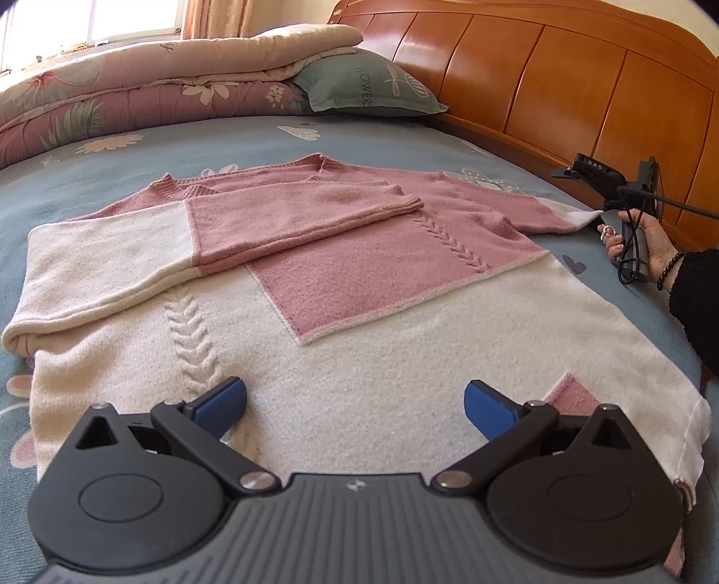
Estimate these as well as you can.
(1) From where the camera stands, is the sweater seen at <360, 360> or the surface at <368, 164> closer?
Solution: the sweater seen at <360, 360>
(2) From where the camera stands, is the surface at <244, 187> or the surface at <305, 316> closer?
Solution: the surface at <305, 316>
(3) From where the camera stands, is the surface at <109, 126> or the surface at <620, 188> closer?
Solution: the surface at <620, 188>
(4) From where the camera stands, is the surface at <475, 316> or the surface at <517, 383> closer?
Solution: the surface at <517, 383>
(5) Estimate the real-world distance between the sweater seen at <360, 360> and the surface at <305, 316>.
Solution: 1.6 inches
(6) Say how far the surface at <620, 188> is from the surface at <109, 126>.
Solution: 39.1 inches
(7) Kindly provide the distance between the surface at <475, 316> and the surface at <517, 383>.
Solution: 2.3 inches
